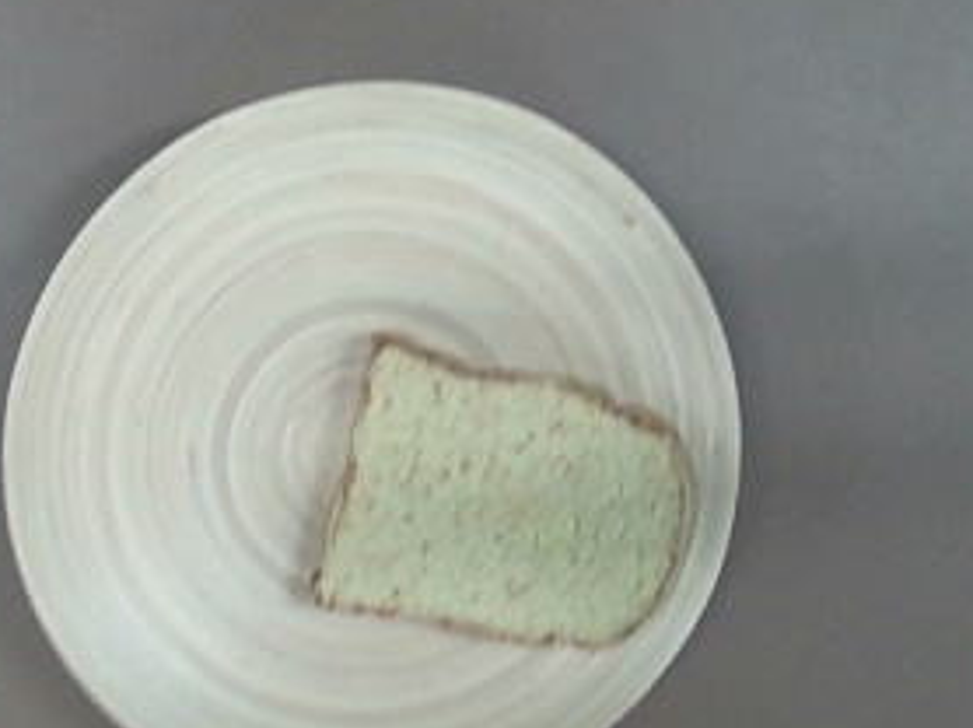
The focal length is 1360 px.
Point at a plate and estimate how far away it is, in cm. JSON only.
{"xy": [183, 393], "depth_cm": 56.6}
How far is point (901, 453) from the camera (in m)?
0.612
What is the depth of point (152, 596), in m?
0.575
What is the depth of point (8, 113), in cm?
56.4
